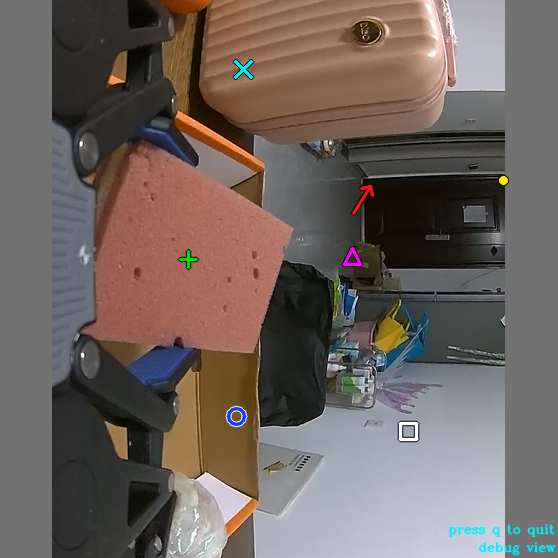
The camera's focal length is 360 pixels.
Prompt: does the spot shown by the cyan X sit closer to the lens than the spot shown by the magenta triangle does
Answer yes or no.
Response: Yes

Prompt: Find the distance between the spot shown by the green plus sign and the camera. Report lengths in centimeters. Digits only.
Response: 13.4

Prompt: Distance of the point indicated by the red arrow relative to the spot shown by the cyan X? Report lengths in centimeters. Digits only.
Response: 459.7

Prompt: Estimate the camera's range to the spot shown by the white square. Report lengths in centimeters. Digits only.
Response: 150.4

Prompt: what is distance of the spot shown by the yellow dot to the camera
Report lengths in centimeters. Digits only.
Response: 377.5

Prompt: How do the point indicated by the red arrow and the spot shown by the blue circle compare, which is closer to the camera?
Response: spot shown by the blue circle

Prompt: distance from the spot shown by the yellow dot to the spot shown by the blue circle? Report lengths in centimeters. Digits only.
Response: 472.0

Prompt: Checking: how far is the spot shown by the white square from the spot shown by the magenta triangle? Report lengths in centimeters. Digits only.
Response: 276.2

